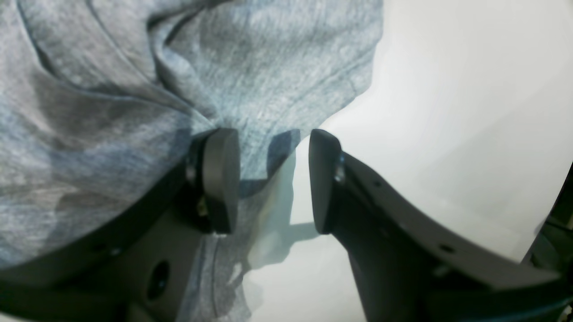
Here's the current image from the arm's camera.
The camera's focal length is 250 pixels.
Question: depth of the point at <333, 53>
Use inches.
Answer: Around 4.7 inches.

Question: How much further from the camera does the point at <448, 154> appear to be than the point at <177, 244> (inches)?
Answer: Around 4.6 inches.

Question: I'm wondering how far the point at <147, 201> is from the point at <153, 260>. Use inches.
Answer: Around 0.7 inches.

